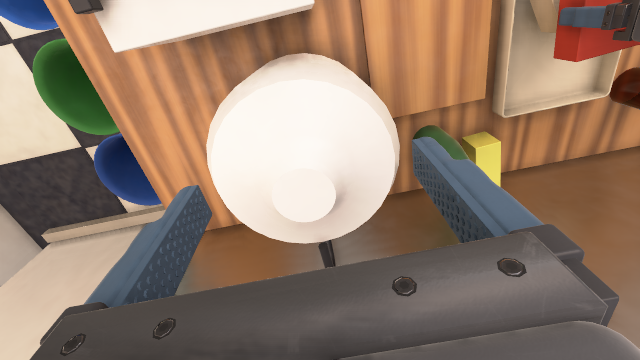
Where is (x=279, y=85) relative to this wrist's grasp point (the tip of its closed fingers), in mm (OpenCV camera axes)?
(-42, -114, 199)

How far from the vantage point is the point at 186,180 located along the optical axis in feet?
2.127

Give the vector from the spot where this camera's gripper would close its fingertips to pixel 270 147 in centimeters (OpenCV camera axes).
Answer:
(-5.6, -4.0, 21.4)

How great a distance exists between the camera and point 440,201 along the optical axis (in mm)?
117

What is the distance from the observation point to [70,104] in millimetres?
926

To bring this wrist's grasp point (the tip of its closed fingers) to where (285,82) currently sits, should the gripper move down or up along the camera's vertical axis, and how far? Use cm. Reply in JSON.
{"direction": "up", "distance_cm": 11.7}

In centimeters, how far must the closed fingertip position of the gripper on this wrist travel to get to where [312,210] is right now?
22.3

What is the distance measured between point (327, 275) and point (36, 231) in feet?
7.832

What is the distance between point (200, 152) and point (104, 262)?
1.233m

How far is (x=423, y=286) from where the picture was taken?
0.056 metres

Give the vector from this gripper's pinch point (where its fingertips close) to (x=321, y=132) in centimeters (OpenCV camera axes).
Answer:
(0.9, -5.9, 21.2)

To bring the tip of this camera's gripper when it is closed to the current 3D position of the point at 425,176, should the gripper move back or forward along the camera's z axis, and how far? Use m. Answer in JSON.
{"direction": "back", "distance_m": 0.022}

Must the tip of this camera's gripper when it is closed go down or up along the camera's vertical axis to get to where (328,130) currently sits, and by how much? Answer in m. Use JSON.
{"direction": "up", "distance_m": 0.062}

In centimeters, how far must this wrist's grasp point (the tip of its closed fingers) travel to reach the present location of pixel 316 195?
21.0

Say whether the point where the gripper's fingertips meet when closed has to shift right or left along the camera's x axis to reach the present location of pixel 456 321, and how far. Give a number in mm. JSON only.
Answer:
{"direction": "right", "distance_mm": 30}

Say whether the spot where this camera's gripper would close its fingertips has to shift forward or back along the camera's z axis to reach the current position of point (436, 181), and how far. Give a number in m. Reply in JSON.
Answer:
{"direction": "back", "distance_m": 0.033}

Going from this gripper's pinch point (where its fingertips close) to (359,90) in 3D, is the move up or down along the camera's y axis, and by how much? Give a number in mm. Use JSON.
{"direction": "up", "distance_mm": 114}

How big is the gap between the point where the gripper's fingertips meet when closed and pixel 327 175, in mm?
198

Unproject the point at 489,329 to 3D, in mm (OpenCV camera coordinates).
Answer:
(28, 25, 48)

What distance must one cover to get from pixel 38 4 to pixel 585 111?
1469 millimetres
